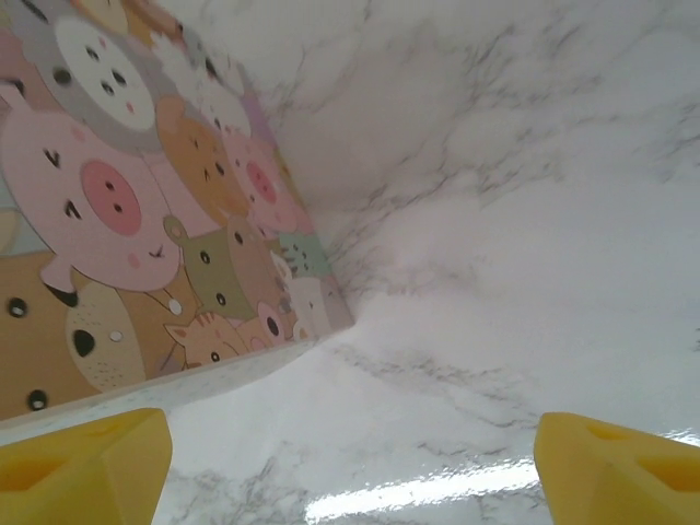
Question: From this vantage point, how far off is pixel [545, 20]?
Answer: 23.6 cm

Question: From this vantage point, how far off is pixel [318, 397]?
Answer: 28.3 cm

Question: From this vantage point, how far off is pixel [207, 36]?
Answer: 32.4 cm

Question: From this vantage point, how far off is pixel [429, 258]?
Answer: 25.8 cm

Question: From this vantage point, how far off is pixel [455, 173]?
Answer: 25.3 cm

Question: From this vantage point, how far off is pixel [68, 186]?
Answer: 12.3 cm

